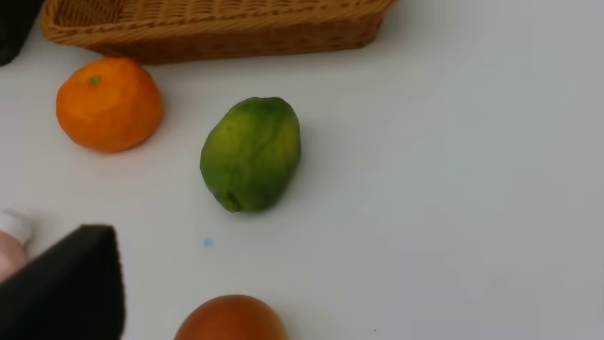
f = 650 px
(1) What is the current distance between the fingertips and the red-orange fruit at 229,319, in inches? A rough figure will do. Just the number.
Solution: 10
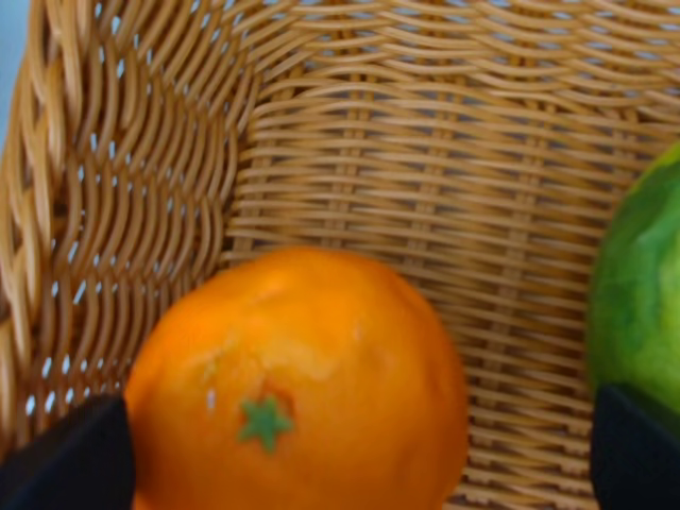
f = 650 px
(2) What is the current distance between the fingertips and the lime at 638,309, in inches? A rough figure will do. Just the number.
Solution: 3
